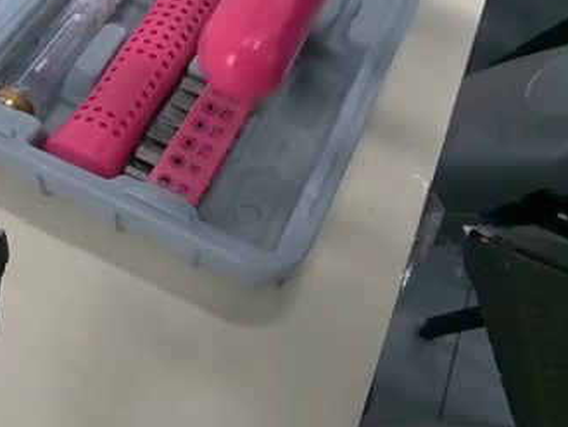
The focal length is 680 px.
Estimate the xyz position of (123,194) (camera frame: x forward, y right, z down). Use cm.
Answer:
(18.5, -4.5, -0.5)

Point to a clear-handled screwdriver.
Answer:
(85,14)

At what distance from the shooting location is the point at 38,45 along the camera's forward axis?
210mm

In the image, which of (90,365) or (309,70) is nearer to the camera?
(90,365)

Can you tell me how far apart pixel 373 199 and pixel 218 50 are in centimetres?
9.3

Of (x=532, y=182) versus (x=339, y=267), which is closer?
(x=339, y=267)

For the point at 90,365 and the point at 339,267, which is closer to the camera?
the point at 90,365

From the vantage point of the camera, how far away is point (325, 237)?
0.698 ft

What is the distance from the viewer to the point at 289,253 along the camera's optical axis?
18.7cm

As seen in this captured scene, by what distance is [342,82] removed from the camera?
23.6cm

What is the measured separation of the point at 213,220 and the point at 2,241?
10.8 centimetres

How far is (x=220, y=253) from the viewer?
182 mm

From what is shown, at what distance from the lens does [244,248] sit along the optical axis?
184 mm

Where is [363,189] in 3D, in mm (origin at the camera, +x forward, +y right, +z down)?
(226, 25, -8)

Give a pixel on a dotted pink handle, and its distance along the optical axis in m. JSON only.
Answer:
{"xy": [144, 75], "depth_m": 0.209}

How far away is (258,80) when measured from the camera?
0.15 metres

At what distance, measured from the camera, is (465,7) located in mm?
286

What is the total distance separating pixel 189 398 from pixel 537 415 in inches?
4.28

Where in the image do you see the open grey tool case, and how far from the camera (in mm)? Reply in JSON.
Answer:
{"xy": [204, 232], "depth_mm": 184}

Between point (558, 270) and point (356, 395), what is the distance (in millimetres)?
115
